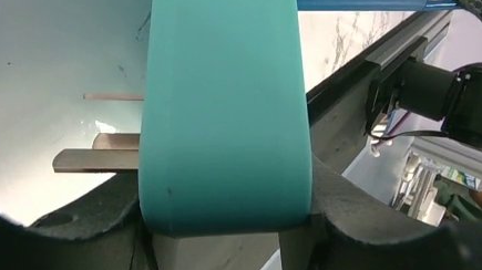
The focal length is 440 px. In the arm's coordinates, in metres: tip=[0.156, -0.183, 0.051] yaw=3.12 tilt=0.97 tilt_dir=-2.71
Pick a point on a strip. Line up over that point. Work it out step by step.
Strip: pixel (222, 33)
Spot straight below the gripper: (135, 91)
Offset right in the image ~ -0.036 m (measured in the arm's xy plane; from this camera angle, the point appears right of the landing spot)
Offset up in the image ~ 0.056 m
Image right, in the arm's axes = (cos(yaw), sin(yaw)) = (cos(3.12), sin(3.12)) = (-1.000, 0.022)
Image up, in the arm's axes = (-sin(yaw), cos(yaw)) = (-0.022, -1.000)
Move = offset right * image right + offset up * image up = -0.036 * (-1.000, 0.022) + 0.056 * (-0.022, -1.000) = (0.035, -0.057) m
Goal = tip + move = (0.156, -0.183) + (0.035, -0.057) = (0.191, -0.240) m
Length of the move = sqrt(0.035**2 + (-0.057)**2) = 0.067 m
Lined up already (within 0.02 m)? 0.067 >= 0.02, so no
